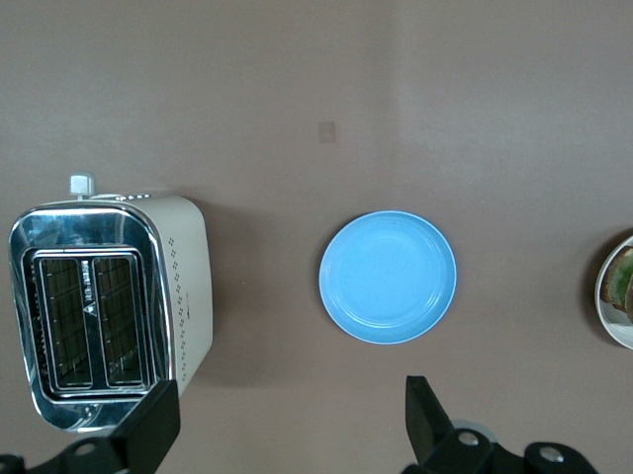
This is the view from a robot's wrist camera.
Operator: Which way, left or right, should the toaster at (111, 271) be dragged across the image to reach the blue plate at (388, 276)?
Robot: right
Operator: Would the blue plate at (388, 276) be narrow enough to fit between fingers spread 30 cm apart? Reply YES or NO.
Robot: YES
